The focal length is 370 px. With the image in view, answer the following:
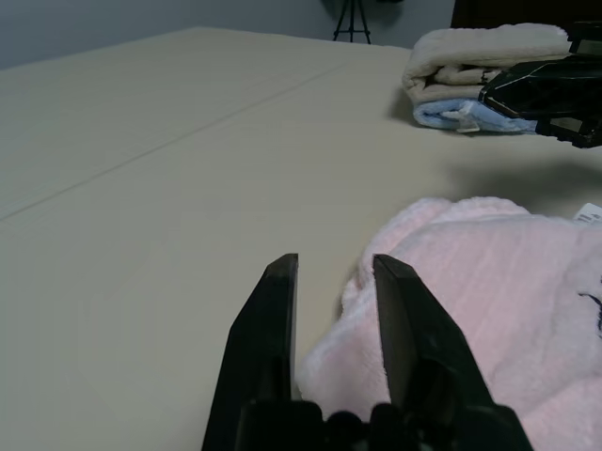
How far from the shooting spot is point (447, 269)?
18.9cm

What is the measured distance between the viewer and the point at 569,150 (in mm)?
376

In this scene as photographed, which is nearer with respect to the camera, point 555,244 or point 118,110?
point 555,244

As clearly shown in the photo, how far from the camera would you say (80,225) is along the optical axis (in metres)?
0.302

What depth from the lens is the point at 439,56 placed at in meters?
0.394

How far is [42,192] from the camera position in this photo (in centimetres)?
34.5

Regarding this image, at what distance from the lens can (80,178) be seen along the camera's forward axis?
36.2 cm

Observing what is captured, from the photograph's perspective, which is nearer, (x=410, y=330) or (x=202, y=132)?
(x=410, y=330)

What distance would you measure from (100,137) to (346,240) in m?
0.340

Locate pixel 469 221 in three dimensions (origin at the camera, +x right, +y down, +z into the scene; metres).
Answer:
(0.099, -0.005, 0.216)

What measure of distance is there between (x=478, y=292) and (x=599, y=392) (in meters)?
0.057

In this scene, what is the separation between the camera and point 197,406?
0.591ft

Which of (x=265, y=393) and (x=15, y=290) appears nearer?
(x=265, y=393)

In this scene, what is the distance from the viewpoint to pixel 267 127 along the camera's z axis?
0.445 meters

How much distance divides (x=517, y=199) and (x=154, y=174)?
0.331 m

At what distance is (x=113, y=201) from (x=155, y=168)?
0.062 m

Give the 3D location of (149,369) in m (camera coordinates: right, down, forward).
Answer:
(-0.081, 0.075, 0.197)

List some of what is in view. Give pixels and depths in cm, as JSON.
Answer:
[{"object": "towel", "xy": [489, 301], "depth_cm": 17.4}]
